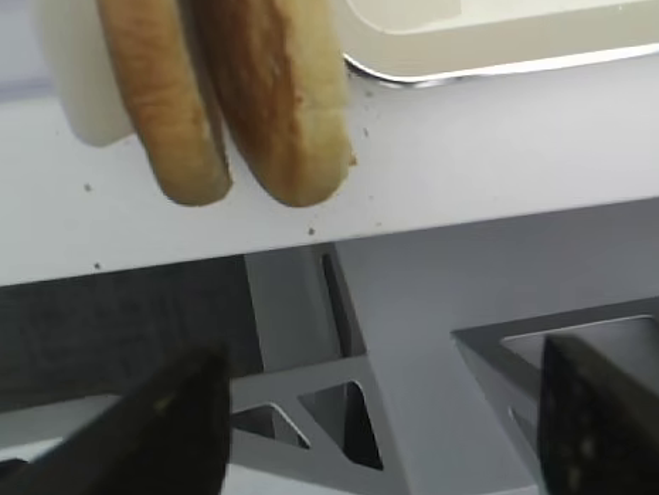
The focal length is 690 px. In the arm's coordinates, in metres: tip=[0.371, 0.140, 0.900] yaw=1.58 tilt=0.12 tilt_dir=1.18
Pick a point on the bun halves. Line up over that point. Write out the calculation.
Bun halves: at (217, 54)
Going straight down, the gripper lands at: (337, 155)
Offset right in the image ≈ -0.033 m
Offset up in the image ≈ 0.042 m
Image right, in the arm's axes = (cos(yaw), sin(yaw)) = (cos(1.58), sin(1.58)) = (-0.009, 1.000)
Image up, in the arm's axes = (-sin(yaw), cos(yaw)) = (-1.000, -0.009)
Move = offset right · image right + offset up · image up = -0.033 · (-0.009, 1.000) + 0.042 · (-1.000, -0.009) = (-0.042, -0.033) m
Goal = tip + move = (0.371, 0.140) + (-0.042, -0.033) = (0.329, 0.107) m
Distance to move = √((-0.042)² + (-0.033)²) = 0.053 m
Lined up already (within 0.02 m)? 0.053 ≥ 0.02, so no
